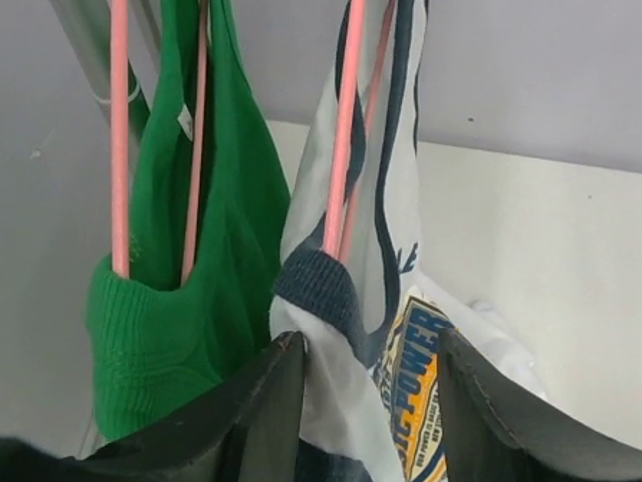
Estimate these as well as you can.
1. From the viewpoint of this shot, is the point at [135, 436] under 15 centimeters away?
yes
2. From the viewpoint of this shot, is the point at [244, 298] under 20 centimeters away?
no
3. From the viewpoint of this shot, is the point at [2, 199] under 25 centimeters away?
no
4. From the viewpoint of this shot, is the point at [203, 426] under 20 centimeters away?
yes
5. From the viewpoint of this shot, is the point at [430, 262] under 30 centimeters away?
no
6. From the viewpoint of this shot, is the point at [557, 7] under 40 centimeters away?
no
